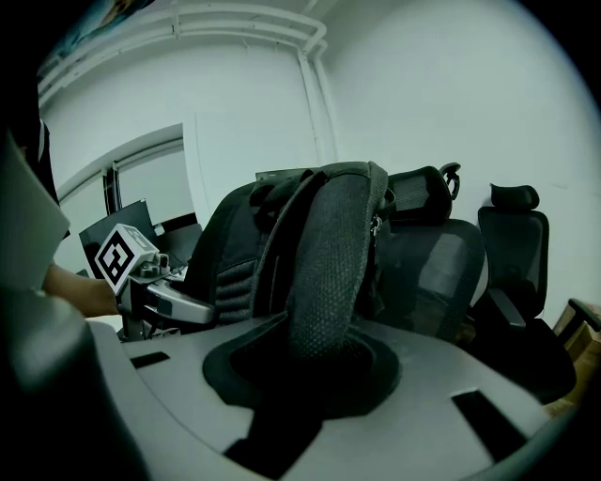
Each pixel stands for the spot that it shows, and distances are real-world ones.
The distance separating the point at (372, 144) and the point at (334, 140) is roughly 43.4 cm.
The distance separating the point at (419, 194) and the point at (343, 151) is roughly 132.0 cm.
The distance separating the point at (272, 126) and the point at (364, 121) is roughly 86.5 cm.
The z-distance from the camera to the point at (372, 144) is 107.5 cm.
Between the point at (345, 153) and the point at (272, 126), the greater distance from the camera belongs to the point at (345, 153).
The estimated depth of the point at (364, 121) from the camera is 103.6 cm.
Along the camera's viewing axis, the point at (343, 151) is 132.0 cm out.
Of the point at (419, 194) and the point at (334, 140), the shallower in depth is the point at (419, 194).
